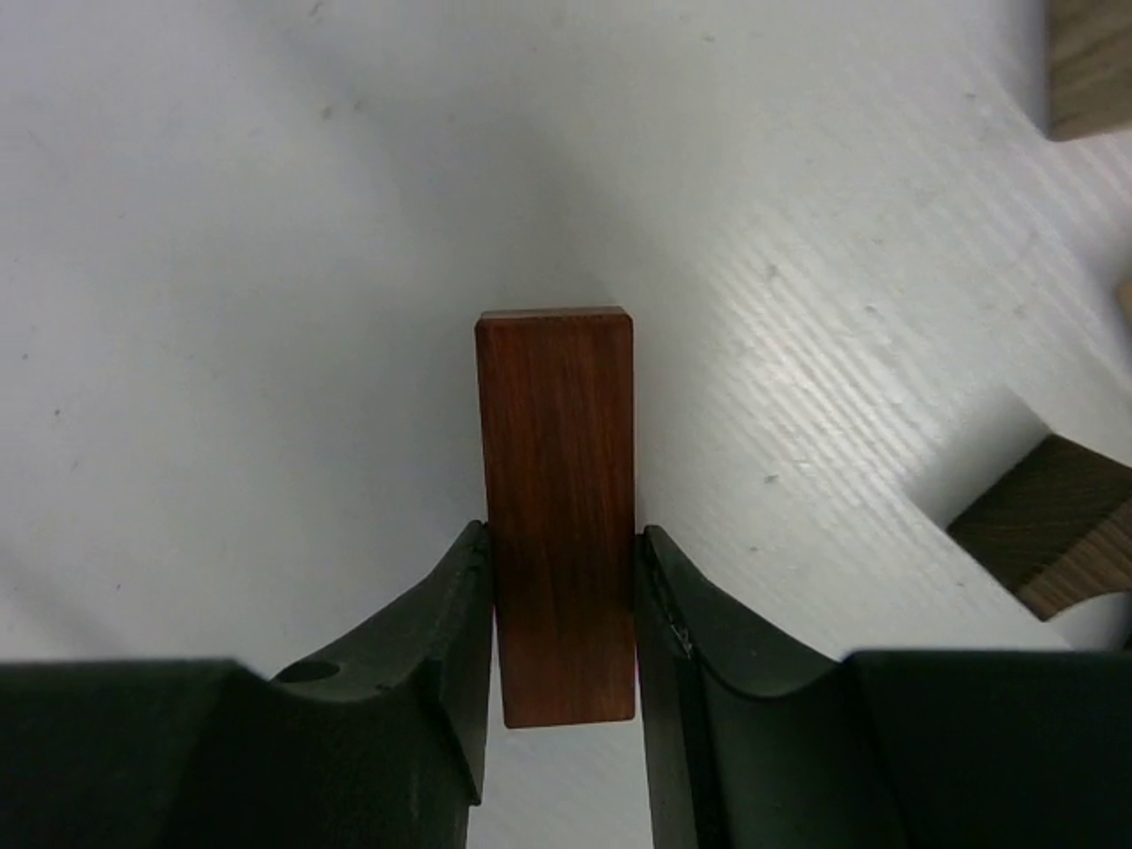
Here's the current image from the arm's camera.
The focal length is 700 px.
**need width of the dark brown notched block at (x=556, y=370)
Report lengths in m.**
0.028 m

